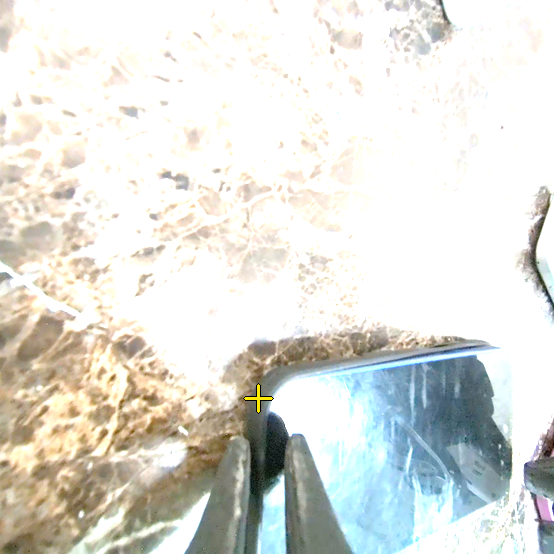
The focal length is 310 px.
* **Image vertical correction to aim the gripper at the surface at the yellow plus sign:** up
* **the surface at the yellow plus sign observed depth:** 0.09 meters
